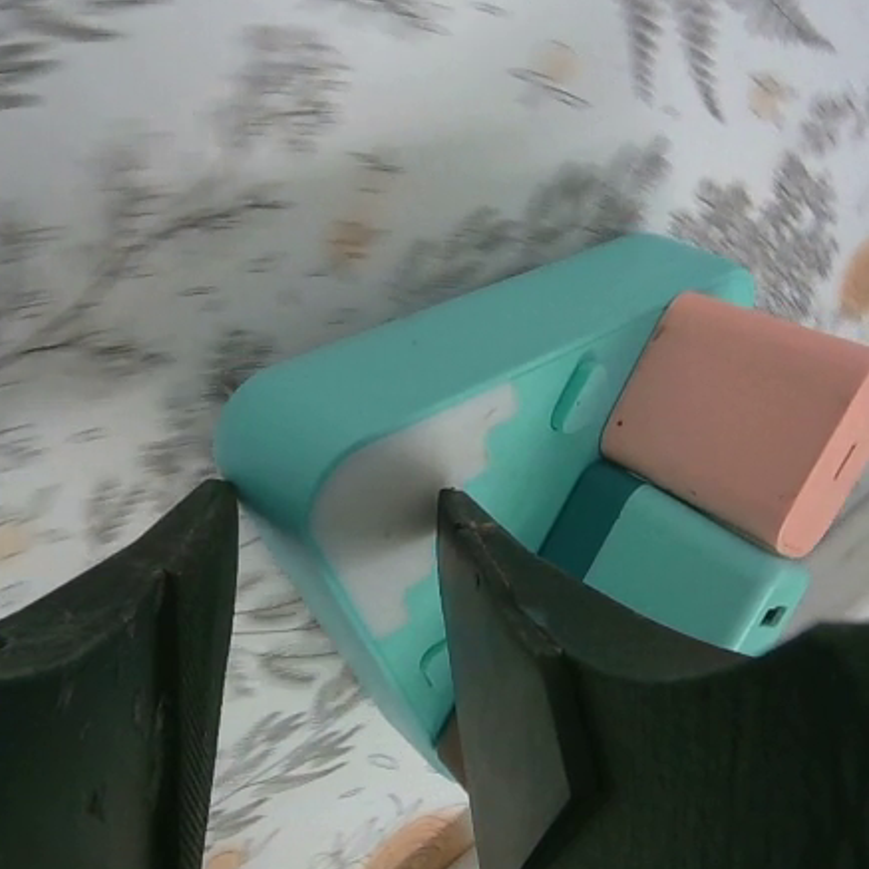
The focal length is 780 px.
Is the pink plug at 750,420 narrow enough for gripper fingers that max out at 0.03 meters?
no
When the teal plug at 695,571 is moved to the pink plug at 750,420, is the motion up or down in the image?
up
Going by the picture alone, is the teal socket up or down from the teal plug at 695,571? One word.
up
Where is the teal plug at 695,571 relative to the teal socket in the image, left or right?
right
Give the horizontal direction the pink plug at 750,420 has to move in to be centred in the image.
left
